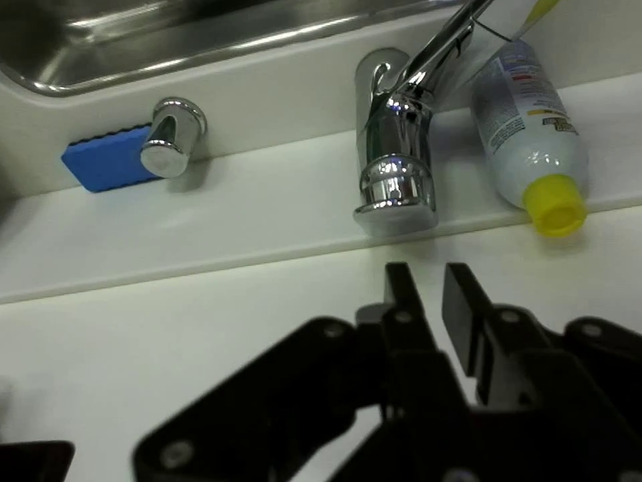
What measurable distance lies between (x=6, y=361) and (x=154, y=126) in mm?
240

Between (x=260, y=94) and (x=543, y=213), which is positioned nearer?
(x=543, y=213)

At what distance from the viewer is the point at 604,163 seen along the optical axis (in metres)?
0.376

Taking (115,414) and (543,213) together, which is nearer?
(543,213)

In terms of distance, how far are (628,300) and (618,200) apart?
83 millimetres

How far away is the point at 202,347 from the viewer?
37.5 cm

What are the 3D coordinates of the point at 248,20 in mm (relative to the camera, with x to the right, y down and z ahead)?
(-72, -220, 494)

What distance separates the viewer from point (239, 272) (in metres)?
0.422

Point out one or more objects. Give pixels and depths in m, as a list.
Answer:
- tap (396, 154): 0.341 m

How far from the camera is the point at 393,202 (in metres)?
0.312

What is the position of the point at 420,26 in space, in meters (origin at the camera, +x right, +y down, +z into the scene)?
(0.087, -0.186, 0.424)

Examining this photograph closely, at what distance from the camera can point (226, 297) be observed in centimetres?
40.4

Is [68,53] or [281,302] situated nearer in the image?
[281,302]

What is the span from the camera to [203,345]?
1.238ft

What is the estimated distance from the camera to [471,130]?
0.443m

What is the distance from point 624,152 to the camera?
0.378 meters

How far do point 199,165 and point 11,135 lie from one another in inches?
7.77

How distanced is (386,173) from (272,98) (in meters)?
0.194
